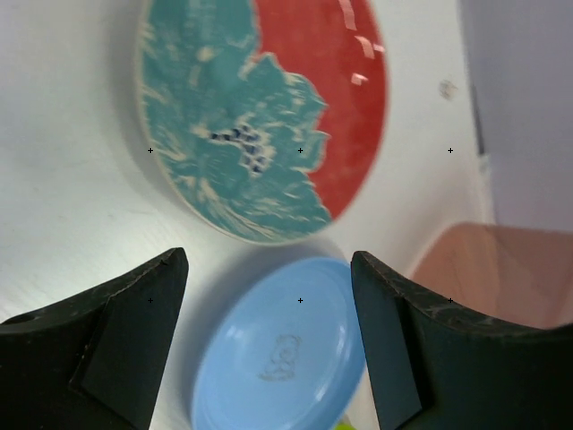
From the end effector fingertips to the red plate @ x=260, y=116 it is fifteen centimetres.
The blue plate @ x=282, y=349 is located twenty centimetres from the end effector's fingertips.
